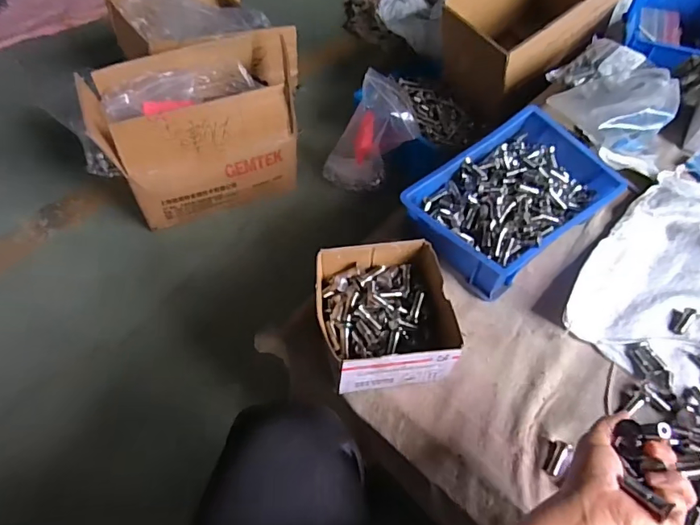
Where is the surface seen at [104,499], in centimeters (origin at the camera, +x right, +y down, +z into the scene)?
(-40.7, 39.3, 79.9)

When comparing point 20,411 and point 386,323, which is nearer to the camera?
point 386,323

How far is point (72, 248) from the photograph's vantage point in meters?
1.071

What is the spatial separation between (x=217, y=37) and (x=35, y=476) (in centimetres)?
92.6

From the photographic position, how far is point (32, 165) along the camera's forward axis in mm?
1259

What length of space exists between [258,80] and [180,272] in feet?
1.674

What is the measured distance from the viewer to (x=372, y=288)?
1.886 ft

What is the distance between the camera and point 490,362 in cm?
57.2

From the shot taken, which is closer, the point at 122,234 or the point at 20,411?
the point at 20,411

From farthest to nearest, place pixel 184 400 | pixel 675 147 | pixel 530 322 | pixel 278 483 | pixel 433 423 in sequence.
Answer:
pixel 184 400
pixel 675 147
pixel 530 322
pixel 433 423
pixel 278 483

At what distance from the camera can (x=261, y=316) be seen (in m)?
1.076

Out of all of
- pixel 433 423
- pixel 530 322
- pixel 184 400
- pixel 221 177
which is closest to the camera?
pixel 433 423

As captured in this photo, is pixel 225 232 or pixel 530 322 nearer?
pixel 530 322

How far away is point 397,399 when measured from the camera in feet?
1.777

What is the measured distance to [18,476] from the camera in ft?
2.560

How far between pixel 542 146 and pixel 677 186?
22.0 centimetres

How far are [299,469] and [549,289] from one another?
0.398 meters

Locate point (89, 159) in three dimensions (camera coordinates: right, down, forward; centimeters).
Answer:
(-61.6, -24.4, 113.9)

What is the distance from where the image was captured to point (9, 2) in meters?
1.665

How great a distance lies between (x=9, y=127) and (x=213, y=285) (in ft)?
2.438

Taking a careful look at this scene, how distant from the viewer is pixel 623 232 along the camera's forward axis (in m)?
0.681

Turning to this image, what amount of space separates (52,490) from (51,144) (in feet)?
2.916

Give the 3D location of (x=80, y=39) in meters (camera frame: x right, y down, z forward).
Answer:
(-0.879, -0.728, 1.577)
